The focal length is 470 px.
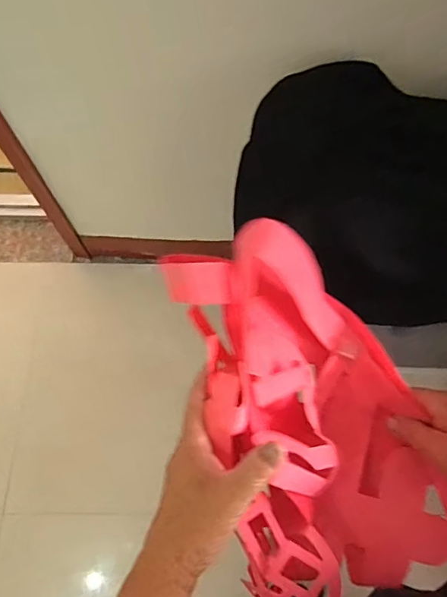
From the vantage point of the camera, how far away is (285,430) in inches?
16.48

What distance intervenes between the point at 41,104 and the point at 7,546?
1.139 meters

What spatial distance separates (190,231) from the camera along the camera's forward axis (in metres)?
1.432

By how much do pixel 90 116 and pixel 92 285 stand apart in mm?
521

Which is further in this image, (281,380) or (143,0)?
(143,0)

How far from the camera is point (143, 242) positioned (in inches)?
58.68

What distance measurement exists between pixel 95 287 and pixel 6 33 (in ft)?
2.277

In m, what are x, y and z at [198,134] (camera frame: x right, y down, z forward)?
(-0.061, -0.431, 1.294)

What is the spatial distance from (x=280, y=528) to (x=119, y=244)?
4.064 ft

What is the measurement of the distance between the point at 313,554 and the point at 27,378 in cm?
130.5

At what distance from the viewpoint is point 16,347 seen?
151.8 cm

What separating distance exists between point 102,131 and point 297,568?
1.165 meters

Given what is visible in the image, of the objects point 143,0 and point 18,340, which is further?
point 18,340

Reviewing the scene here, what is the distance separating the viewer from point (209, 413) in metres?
0.353

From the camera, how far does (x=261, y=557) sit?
1.139ft

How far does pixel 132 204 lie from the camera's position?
4.547ft

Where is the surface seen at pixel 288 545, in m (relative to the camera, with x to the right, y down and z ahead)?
(0.052, 0.197, 0.356)

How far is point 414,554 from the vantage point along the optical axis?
39.2 cm

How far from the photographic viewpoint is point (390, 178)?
925mm

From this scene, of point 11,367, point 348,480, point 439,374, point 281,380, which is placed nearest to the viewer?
point 281,380

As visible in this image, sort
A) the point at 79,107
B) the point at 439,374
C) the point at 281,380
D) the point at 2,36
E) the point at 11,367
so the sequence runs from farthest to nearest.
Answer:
the point at 11,367, the point at 439,374, the point at 79,107, the point at 2,36, the point at 281,380

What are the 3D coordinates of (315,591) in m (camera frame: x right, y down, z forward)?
(0.073, 0.232, 0.350)

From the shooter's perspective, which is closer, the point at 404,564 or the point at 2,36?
the point at 404,564
